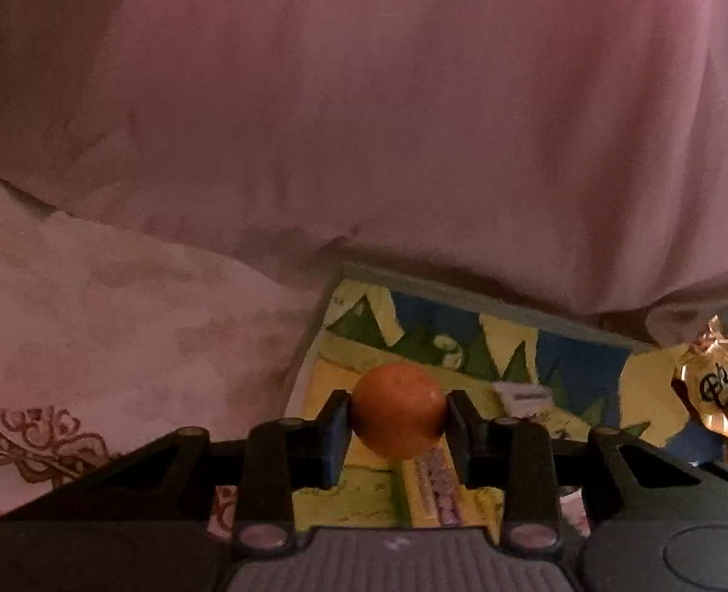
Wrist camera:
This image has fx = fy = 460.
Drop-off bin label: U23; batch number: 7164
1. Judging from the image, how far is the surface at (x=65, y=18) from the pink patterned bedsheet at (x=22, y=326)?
The surface at (x=65, y=18) and the pink patterned bedsheet at (x=22, y=326) are 403 millimeters apart.
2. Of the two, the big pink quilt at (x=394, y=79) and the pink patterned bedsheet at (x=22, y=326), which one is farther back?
Seen from the camera, of the big pink quilt at (x=394, y=79) and the pink patterned bedsheet at (x=22, y=326) the further one is the big pink quilt.
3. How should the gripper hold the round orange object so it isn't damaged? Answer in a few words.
Gently, without squeezing hard
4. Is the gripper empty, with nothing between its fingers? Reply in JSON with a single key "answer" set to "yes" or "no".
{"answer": "no"}
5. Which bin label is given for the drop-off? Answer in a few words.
U23
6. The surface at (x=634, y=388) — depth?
The z-distance from the camera to the surface at (x=634, y=388) is 356 millimeters.
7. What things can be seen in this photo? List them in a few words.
Orange ball-like object, black gripper, colourful tray, gold wrapper, pink fabric, patterned sheet
